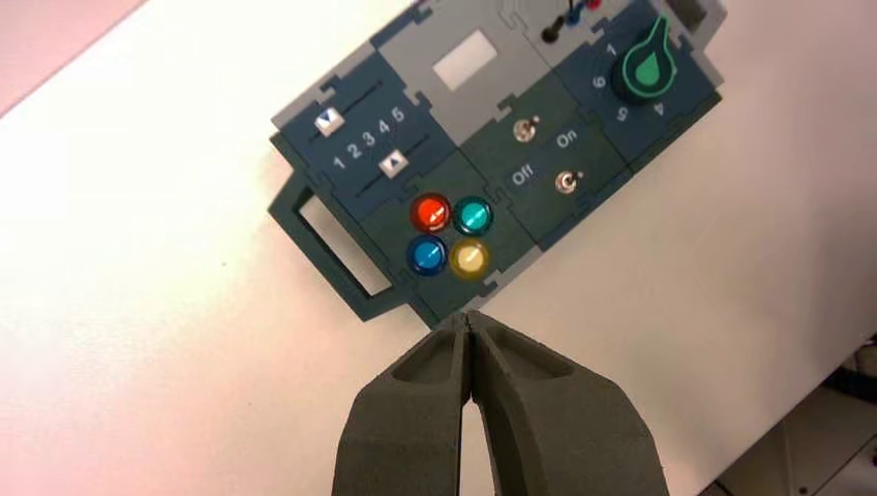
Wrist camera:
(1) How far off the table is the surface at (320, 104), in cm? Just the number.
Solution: 8.7
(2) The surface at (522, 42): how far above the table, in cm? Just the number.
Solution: 8.6
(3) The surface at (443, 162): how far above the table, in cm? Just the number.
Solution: 8.7
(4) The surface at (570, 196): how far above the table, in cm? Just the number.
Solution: 8.7
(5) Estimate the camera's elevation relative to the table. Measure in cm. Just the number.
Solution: 44.2
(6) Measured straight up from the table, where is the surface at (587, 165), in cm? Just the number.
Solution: 8.7
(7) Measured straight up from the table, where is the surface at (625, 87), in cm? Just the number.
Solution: 10.3
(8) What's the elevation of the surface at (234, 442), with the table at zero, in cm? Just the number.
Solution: 0.0
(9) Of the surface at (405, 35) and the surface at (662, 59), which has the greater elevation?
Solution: surface at (662, 59)
